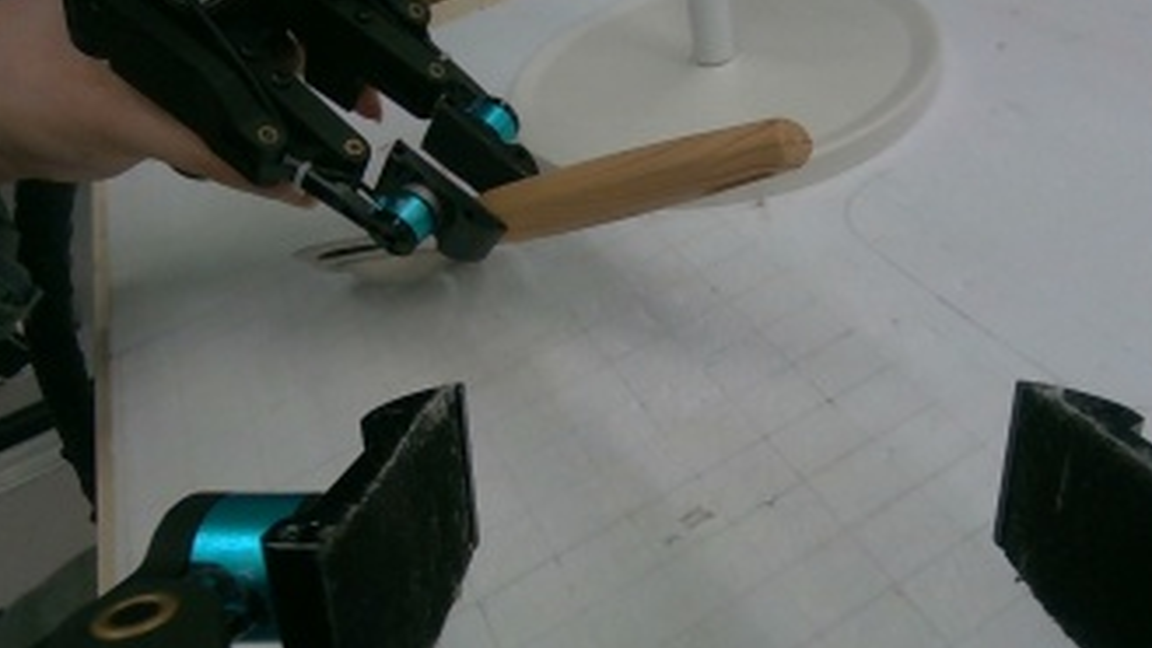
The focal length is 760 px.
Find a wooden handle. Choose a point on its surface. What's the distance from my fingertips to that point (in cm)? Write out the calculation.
Where the fingertips would meet: at (719, 445), depth ≈ 11.2 cm
Wooden handle: at (656, 176), depth ≈ 21.0 cm
Forward = object depth - fingertip depth = 21.0 - 11.2 = 9.8 cm
Right of the fingertips ≈ -1.0 cm
Down from the fingertips ≈ -6.8 cm
Straight-line distance = √(forward² + right² + down²) = √(9.8² + (-1.0)² + (-6.8)²) = 12.0 cm
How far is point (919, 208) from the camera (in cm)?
28.7
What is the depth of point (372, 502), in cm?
7.6
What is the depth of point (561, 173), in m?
0.230
